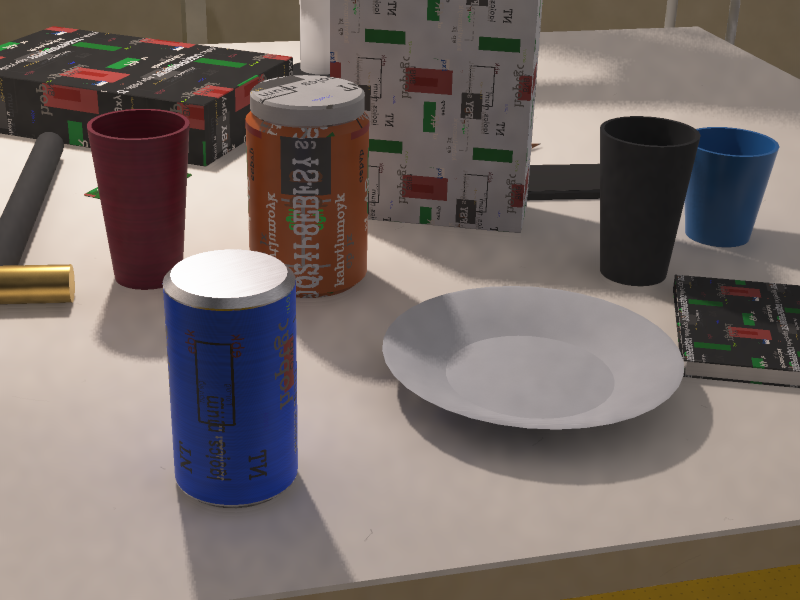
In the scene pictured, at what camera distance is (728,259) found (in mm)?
953

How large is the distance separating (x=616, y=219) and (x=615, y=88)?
52.5 cm

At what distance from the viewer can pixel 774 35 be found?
3893mm

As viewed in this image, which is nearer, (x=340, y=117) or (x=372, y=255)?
(x=340, y=117)

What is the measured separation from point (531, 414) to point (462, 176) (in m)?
0.298

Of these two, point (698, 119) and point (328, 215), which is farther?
point (698, 119)

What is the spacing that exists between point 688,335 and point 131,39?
728 millimetres

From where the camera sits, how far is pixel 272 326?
1.981 feet

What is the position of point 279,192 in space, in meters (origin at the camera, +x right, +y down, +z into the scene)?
(-0.081, -0.073, 0.834)

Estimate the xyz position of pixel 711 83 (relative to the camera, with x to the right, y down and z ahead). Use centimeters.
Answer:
(35.4, -24.6, 140.1)

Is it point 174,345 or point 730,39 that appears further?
point 730,39

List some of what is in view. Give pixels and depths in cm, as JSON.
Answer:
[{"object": "cup", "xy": [727, 185], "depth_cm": 94.4}]

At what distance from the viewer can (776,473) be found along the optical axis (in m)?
0.687

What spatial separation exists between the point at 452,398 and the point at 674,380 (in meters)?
0.133

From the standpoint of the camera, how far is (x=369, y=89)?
959mm

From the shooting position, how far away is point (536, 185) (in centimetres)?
106.5

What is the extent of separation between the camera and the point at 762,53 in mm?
3919

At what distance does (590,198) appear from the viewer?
1.061 m
